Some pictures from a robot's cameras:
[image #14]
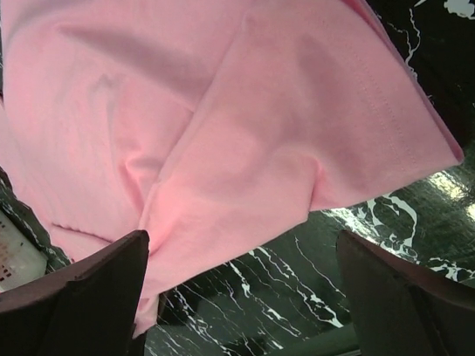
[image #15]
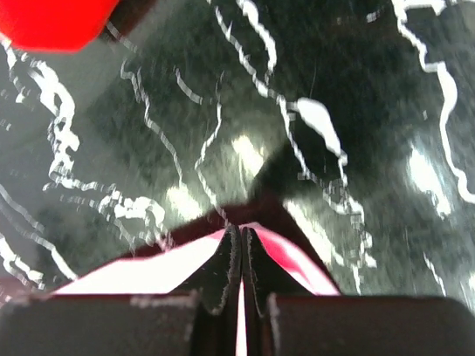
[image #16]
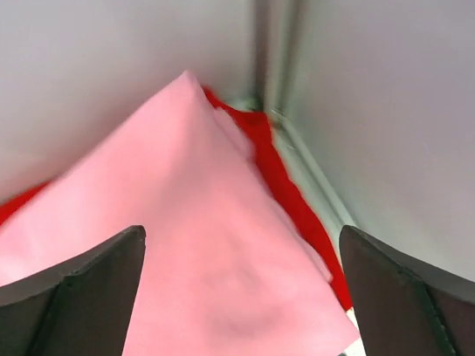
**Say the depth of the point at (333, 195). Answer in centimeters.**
27.4

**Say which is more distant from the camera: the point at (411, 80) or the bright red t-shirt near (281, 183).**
bright red t-shirt near (281, 183)

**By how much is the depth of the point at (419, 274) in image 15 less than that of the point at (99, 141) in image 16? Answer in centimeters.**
11.2

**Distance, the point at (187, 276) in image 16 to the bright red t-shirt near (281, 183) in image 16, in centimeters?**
9.5

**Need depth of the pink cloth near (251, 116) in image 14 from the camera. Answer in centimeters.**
22.0

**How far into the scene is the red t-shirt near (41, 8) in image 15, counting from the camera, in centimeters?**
11.7

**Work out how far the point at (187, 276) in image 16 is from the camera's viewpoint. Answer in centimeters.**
22.7

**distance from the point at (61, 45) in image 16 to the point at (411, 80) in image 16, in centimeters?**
16.3

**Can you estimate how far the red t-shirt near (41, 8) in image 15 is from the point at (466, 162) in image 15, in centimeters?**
16.0

